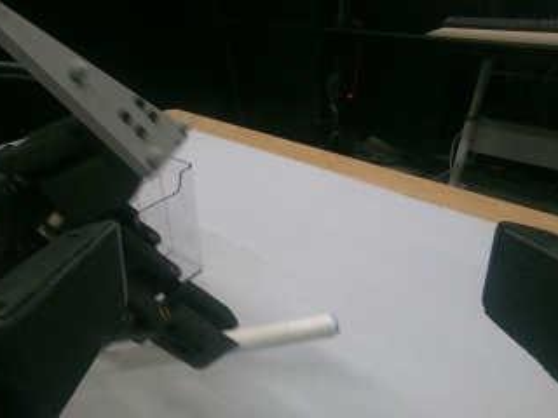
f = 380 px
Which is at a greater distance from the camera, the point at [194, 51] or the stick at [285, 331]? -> The point at [194, 51] is further away.
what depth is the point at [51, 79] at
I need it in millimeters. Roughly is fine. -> I'd say 124 millimeters.
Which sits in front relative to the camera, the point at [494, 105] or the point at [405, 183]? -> The point at [405, 183] is the nearer one.
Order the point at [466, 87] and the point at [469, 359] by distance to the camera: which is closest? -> Going with the point at [469, 359].
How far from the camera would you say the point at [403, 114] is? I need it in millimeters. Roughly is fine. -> Depth: 2074 millimeters.
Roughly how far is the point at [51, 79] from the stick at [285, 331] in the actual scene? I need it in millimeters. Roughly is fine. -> They're about 155 millimeters apart.
